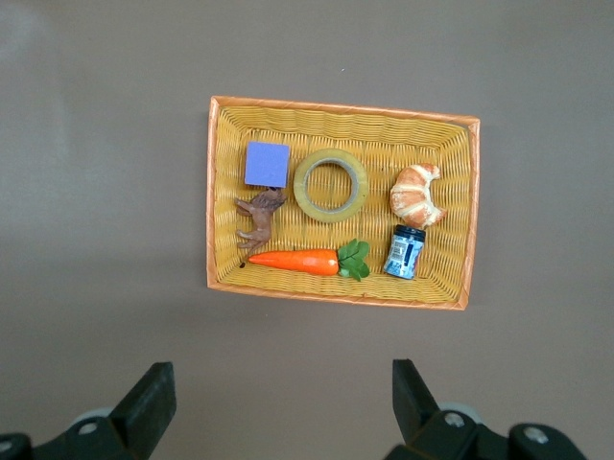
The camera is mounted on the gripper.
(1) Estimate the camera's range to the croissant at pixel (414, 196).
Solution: 55.5 centimetres
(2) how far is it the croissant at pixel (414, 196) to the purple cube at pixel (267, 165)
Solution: 22.3 centimetres
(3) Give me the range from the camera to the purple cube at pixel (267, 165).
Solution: 53.2 centimetres
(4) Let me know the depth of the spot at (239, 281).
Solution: 56.1 centimetres
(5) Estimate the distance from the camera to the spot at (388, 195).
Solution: 59.9 centimetres
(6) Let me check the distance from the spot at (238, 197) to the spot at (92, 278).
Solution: 27.7 centimetres
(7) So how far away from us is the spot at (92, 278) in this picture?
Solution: 60.5 centimetres
